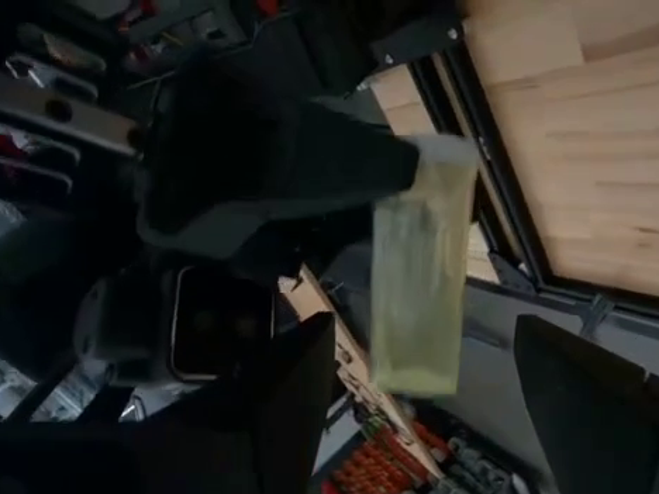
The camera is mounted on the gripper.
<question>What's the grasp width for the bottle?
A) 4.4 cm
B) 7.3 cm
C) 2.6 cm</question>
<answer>C</answer>
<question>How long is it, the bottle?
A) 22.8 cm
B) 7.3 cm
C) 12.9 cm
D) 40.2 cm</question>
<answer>B</answer>
